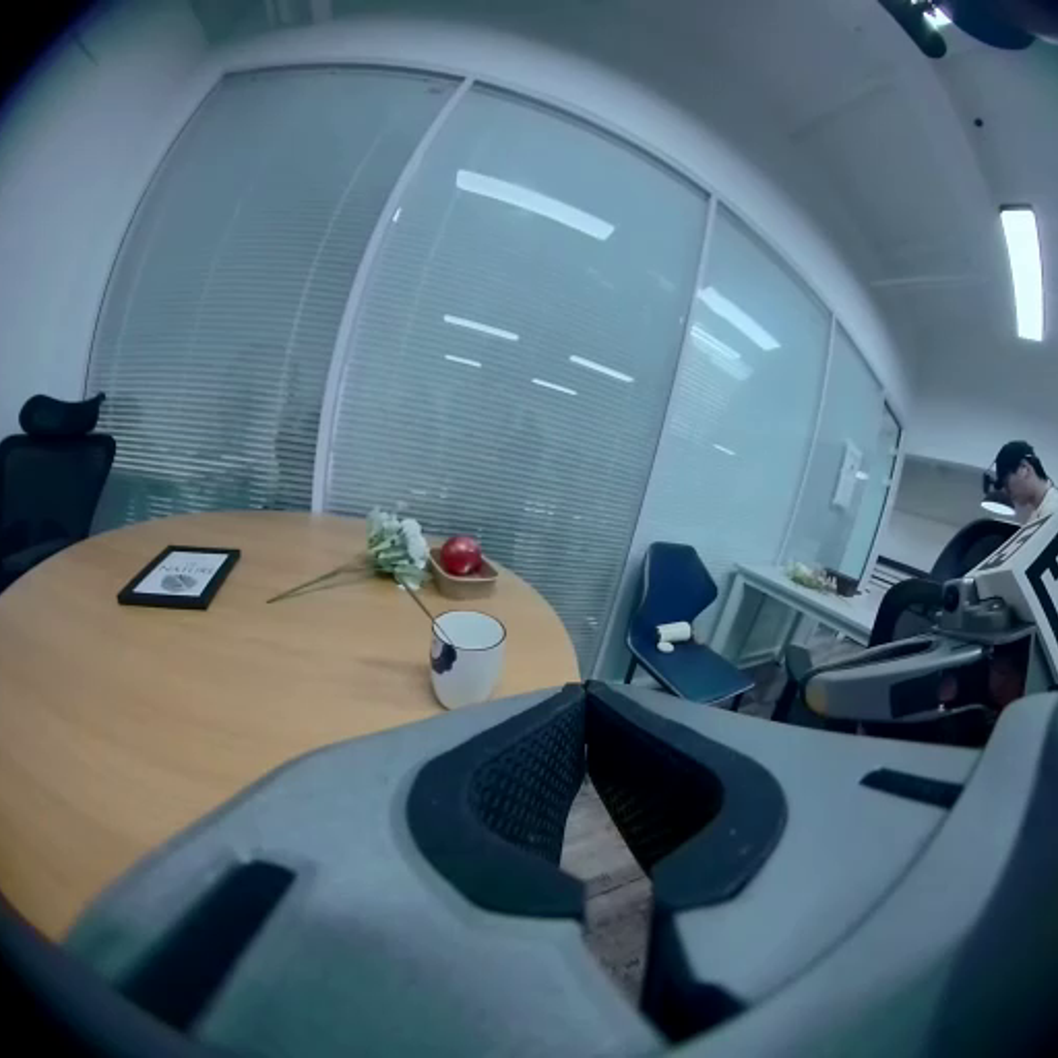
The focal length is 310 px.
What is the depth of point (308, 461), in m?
0.74
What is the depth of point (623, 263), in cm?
89.6
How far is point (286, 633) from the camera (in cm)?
31.0
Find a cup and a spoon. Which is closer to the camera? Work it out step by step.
Cup: pixel (463, 660), depth ~ 27.5 cm
Spoon: pixel (414, 602), depth ~ 48.7 cm
Depths: 27.5 < 48.7
Answer: cup
